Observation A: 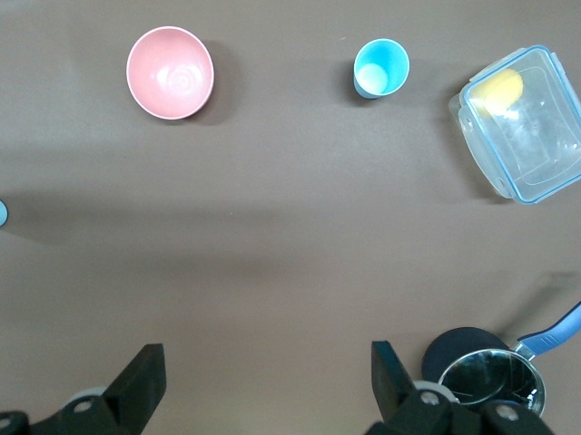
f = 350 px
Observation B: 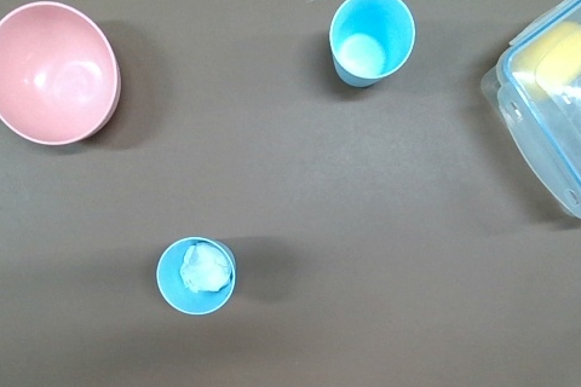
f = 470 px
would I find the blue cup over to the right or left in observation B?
Left.
